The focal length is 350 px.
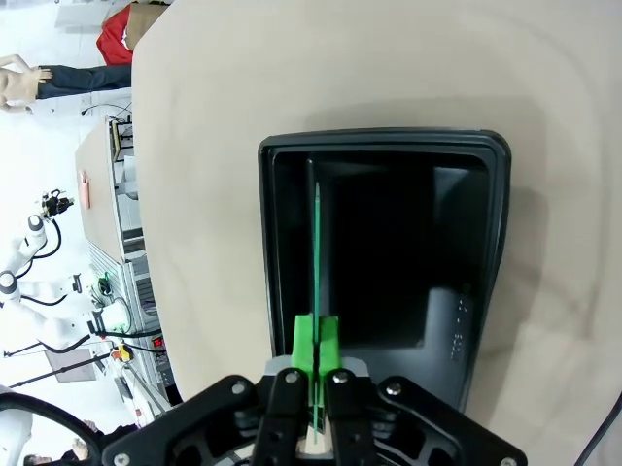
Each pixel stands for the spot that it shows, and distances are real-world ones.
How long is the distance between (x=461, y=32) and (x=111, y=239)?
1.53 metres

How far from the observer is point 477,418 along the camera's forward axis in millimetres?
160

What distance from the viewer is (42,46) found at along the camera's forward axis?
1.97m

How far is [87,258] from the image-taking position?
238.3 cm

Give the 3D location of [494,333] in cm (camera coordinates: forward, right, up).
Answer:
(14.9, 8.9, -4.5)

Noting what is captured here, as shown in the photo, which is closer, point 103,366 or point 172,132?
point 172,132

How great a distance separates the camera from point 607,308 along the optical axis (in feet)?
0.35

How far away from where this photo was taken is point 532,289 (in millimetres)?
132

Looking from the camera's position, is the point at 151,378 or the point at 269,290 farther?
the point at 151,378

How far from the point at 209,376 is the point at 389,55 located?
0.41m

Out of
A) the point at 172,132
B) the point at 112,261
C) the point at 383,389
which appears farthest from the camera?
the point at 112,261

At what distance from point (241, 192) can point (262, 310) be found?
0.10 metres

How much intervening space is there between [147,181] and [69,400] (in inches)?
110.64

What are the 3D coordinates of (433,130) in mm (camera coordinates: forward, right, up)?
(119, 46, 41)

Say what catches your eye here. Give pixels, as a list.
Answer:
- BCB (317, 253)

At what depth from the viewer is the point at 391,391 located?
97mm

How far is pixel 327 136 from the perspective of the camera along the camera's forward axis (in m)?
0.16

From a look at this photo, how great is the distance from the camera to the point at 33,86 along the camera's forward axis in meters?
1.70
